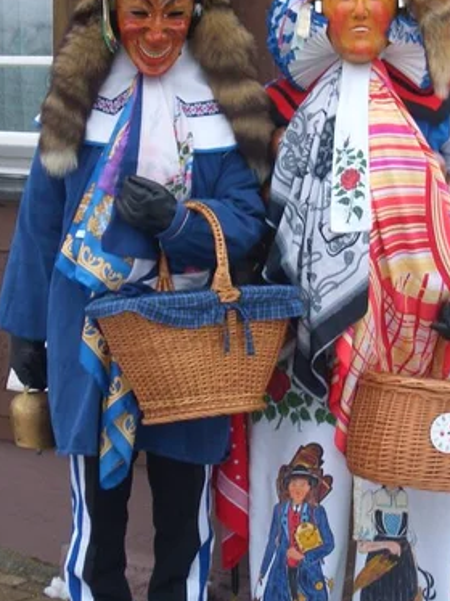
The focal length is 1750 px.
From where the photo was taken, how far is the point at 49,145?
410cm

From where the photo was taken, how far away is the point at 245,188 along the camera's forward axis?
13.6 feet

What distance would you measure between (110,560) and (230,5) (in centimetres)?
140

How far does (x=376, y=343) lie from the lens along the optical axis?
409 centimetres

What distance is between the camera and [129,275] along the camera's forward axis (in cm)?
405

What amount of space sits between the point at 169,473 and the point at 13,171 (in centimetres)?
165

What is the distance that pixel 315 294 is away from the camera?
406 cm

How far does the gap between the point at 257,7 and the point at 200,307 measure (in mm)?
1230

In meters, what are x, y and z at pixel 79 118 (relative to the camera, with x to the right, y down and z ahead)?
(-0.34, -0.43, 4.11)

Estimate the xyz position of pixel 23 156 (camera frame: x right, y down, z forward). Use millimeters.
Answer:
(-641, -457, 5560)

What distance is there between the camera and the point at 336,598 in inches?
170

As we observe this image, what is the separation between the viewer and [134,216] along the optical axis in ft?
12.9

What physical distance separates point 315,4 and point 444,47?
1.07ft

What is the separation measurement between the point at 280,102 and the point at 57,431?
0.97 metres

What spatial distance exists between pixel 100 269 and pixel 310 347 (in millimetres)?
531

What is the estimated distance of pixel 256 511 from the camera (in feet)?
14.2

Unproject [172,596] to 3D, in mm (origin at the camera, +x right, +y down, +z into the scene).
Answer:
(-129, 732, 4319)

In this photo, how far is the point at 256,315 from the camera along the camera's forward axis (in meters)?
3.91
